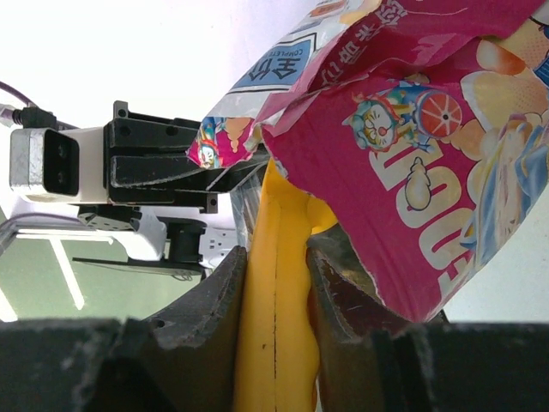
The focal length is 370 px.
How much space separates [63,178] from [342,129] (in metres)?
0.200

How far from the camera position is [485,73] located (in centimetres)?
18.3

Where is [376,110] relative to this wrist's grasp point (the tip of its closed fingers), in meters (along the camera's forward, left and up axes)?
(0.008, -0.043, 0.059)

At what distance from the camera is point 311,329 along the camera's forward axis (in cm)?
10.2

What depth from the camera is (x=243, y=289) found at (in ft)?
0.360

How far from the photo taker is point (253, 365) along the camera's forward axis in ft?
0.292

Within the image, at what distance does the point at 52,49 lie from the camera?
733mm

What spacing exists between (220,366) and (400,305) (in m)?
0.099

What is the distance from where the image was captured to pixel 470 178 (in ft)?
0.552

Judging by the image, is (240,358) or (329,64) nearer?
(240,358)

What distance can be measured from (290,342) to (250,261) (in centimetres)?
3.3

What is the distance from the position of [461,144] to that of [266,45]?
635 mm

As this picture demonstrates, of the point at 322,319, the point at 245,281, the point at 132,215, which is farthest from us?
the point at 132,215

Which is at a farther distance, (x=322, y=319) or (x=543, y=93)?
(x=543, y=93)

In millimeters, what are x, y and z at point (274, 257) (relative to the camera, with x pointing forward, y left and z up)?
(118, 0, -17)

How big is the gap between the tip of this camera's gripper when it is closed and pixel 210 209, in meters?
0.186

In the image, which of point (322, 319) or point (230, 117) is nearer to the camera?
point (322, 319)

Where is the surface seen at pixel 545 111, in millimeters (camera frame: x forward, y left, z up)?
(189, -141, 50)

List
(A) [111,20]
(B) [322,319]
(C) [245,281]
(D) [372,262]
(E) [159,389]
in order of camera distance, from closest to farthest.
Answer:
(E) [159,389], (B) [322,319], (C) [245,281], (D) [372,262], (A) [111,20]

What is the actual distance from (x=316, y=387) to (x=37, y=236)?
1.098 m

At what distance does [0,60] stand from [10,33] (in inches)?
2.65

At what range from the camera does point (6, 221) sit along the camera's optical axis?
972mm

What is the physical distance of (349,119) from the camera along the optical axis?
0.154m

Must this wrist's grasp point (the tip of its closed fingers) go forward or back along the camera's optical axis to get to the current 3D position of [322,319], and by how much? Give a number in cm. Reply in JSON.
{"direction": "back", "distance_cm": 6.6}

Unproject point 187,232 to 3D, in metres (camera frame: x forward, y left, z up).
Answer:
(0.641, 0.151, -0.045)

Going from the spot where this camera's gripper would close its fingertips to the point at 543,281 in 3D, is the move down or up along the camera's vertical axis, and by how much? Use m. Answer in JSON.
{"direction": "down", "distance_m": 0.044}

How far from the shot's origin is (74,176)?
0.267m
